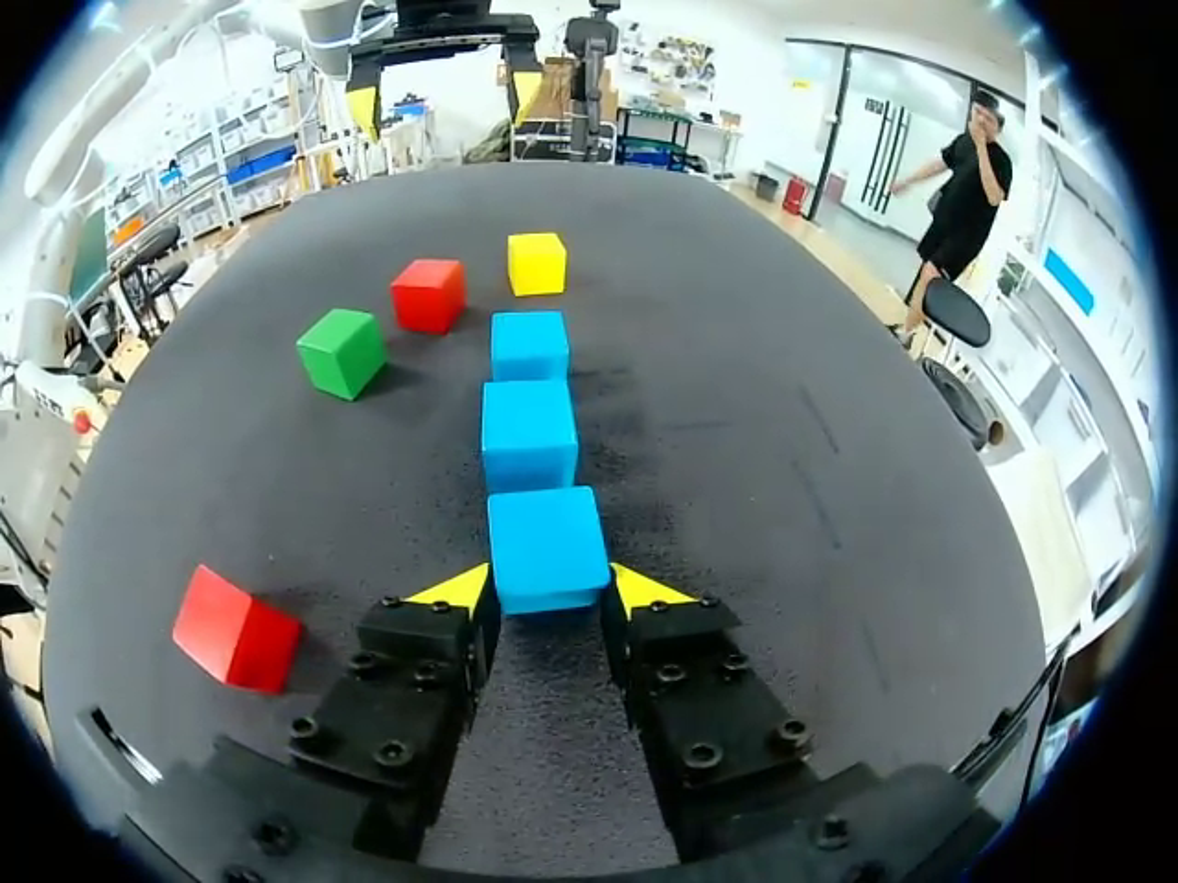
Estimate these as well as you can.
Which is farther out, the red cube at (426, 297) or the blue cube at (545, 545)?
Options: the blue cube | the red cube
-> the red cube
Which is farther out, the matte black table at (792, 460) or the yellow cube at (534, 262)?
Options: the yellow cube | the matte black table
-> the yellow cube
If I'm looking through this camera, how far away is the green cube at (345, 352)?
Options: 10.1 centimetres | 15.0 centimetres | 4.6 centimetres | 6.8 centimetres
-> 15.0 centimetres
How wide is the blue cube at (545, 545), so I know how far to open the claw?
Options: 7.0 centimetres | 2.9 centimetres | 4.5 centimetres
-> 2.9 centimetres
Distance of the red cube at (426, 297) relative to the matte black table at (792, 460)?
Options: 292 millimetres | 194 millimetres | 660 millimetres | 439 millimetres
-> 194 millimetres
